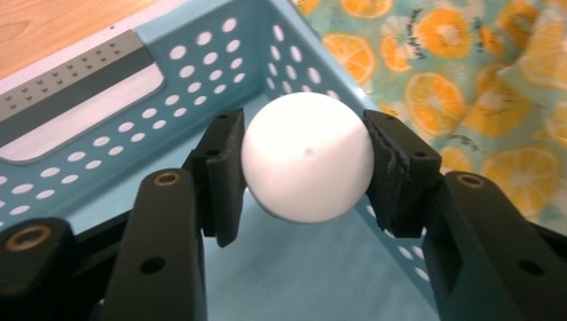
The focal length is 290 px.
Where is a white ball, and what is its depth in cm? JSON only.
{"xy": [308, 154], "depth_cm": 7.8}
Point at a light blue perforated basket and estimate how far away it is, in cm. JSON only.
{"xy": [238, 54], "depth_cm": 17.2}
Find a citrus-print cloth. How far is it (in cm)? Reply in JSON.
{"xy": [455, 63], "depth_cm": 23.1}
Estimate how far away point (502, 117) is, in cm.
18.9
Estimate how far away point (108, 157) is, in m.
0.173
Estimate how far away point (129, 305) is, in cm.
4.2
